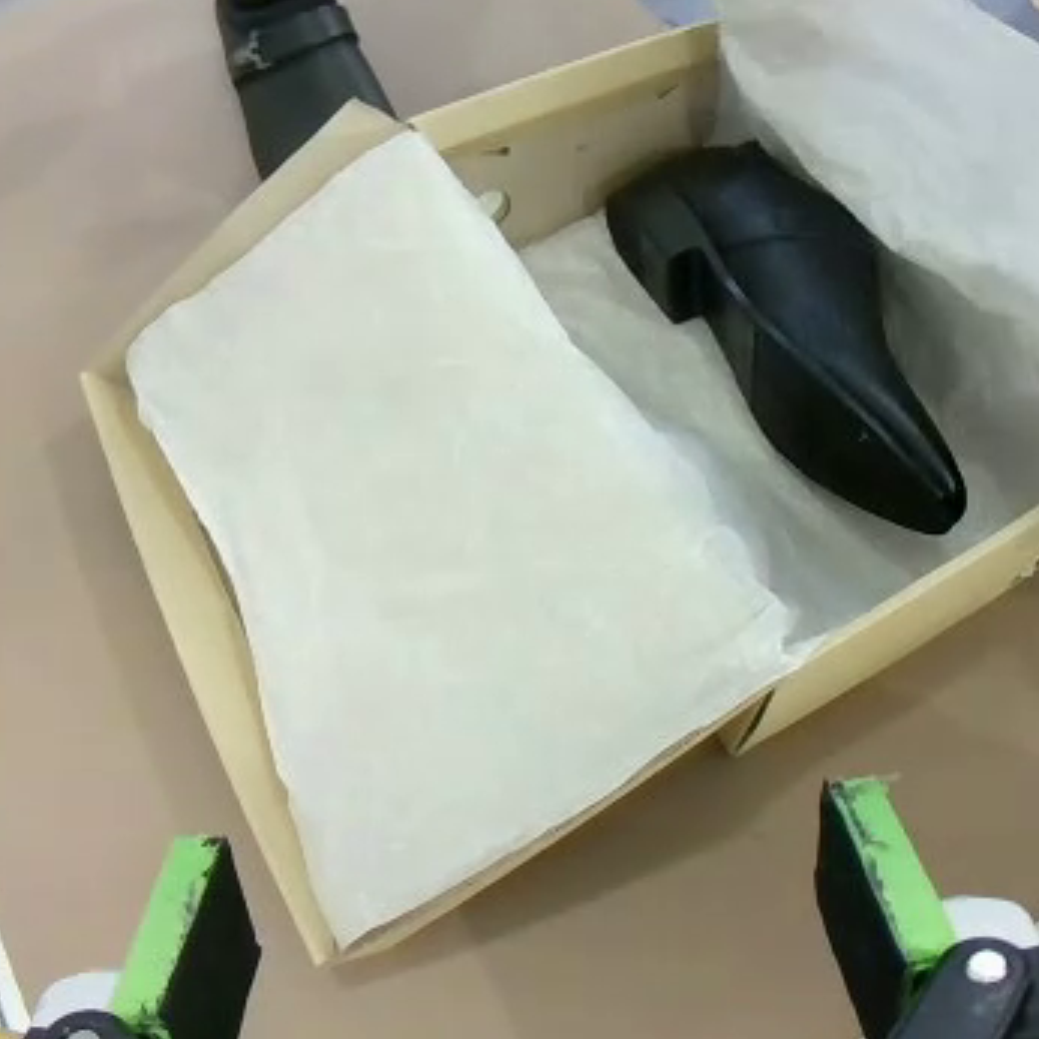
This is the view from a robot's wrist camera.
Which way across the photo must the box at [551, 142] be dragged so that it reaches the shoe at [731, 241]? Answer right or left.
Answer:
Right
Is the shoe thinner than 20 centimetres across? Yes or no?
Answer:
Yes
